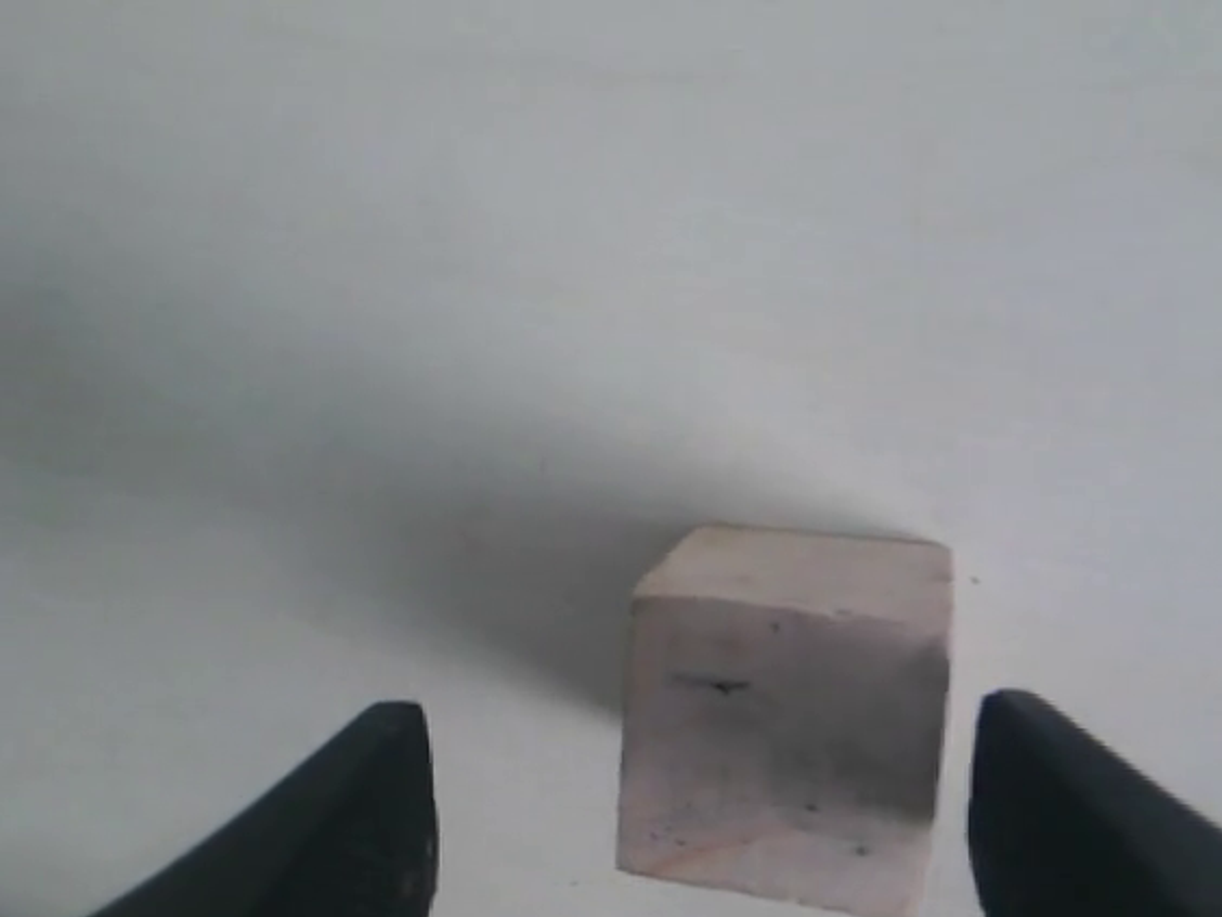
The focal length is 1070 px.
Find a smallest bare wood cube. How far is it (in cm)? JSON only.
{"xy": [787, 681], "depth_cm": 12.6}
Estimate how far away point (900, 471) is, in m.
0.16
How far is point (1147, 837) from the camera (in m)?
0.08
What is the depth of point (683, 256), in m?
0.16
